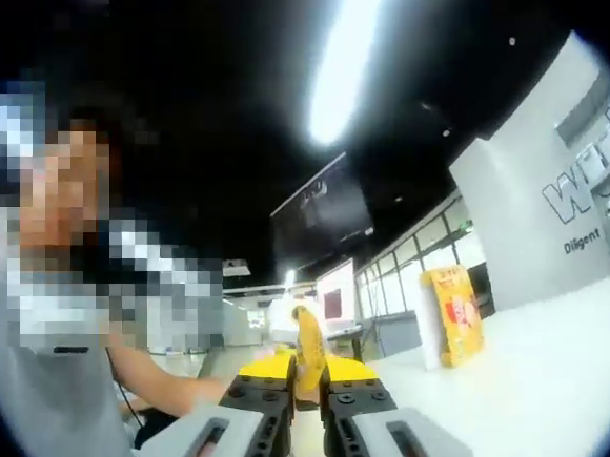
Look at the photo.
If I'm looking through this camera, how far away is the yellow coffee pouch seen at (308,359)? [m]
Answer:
0.088
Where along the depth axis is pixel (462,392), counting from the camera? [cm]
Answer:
20.6
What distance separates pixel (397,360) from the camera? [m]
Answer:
0.536
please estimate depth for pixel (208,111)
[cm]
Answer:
172.2
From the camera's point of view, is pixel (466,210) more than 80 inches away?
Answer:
yes
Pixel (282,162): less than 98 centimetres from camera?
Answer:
no
